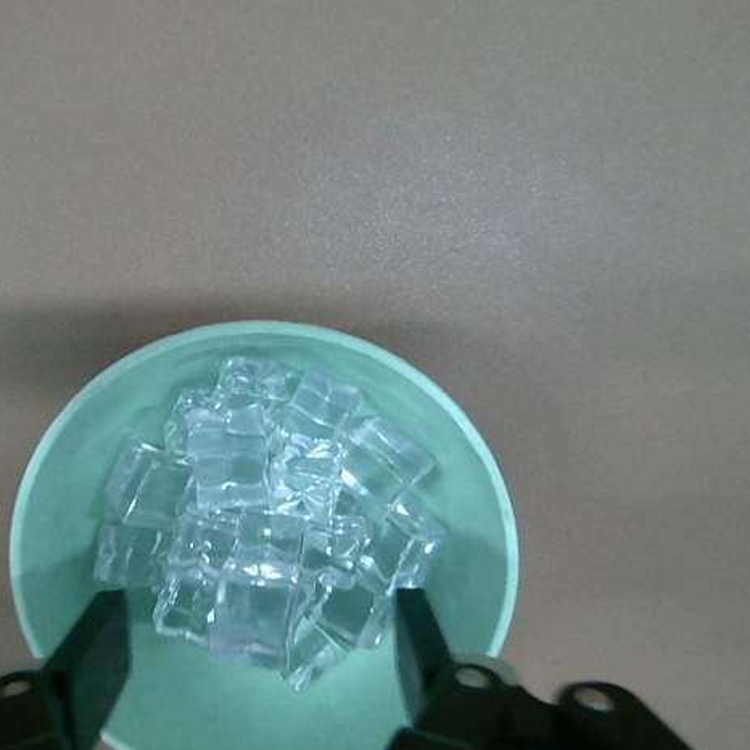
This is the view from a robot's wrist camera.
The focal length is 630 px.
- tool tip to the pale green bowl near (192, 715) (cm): 5
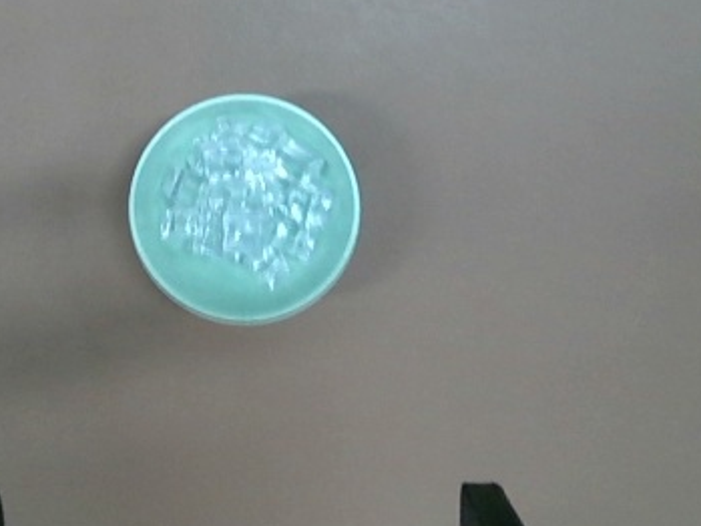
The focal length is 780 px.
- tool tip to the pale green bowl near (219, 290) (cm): 32
